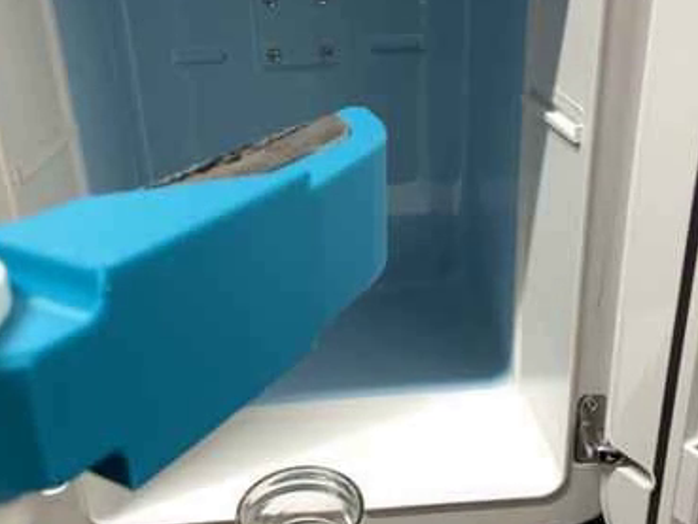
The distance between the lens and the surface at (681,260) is 27 centimeters.
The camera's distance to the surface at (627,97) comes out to 29 centimeters.
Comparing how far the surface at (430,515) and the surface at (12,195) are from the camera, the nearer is the surface at (12,195).
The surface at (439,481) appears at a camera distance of 38 centimeters.
